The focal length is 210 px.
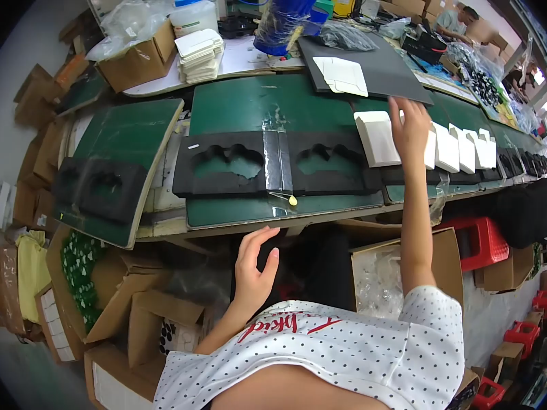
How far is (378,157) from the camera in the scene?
351 mm

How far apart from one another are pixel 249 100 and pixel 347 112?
0.238 meters

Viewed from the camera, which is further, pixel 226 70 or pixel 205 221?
pixel 226 70

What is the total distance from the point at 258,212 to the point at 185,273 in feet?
2.890

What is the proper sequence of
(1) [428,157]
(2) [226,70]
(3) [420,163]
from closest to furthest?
(3) [420,163] → (1) [428,157] → (2) [226,70]

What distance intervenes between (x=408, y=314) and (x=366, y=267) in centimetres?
79.8

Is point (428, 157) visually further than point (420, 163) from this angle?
Yes

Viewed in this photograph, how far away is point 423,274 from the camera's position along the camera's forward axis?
11.05 inches

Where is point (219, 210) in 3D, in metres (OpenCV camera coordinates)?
(-0.097, 0.010, 0.373)

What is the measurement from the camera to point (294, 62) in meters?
0.510

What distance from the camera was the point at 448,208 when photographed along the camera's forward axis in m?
0.685

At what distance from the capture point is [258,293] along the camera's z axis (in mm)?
269

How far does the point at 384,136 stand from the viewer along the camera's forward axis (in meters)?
0.355

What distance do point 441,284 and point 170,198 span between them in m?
1.085

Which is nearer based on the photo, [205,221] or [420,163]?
[420,163]

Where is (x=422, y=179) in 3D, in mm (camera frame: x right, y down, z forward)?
(243, -45, 278)

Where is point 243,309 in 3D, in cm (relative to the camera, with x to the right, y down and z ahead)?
(-4.4, 15.1, 27.5)

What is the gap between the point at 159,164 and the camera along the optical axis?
516 mm

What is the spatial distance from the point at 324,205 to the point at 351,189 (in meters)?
0.060

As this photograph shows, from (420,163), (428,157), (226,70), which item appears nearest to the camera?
(420,163)

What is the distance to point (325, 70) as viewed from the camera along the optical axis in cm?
46.3

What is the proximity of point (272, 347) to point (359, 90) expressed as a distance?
56.4 centimetres

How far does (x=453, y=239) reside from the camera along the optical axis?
0.658 m
